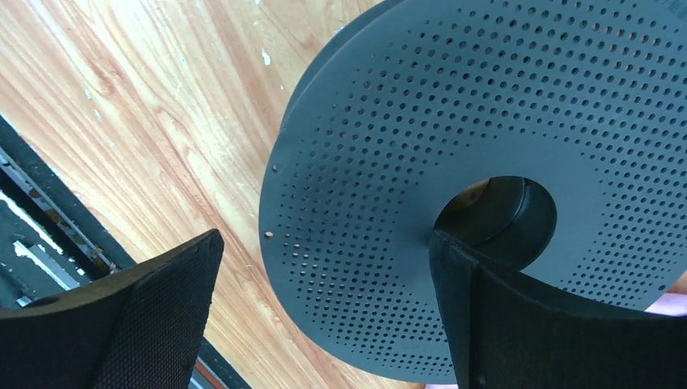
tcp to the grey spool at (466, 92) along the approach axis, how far ~2.2 centimeters
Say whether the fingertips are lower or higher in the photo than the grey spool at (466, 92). lower
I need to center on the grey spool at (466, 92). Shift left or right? right
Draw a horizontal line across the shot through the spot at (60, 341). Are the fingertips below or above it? above
